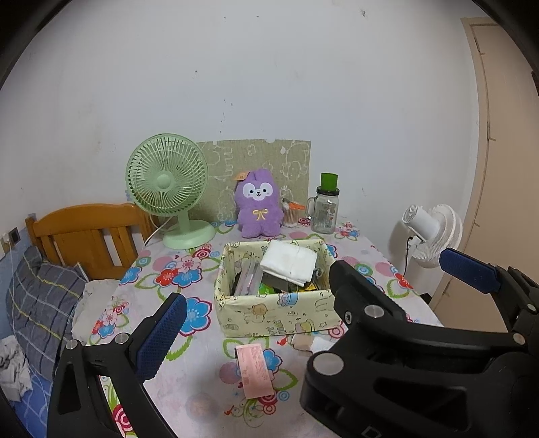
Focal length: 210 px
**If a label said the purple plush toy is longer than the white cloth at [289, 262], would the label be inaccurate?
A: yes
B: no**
B

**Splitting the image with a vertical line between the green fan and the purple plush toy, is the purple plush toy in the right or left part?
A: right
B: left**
A

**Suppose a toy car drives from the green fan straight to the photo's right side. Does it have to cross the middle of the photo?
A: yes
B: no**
A

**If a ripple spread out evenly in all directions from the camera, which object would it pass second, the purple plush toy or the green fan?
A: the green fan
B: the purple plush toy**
B

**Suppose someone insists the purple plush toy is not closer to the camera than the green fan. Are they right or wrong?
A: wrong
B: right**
B

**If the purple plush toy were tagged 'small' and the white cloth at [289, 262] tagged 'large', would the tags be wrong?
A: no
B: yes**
B

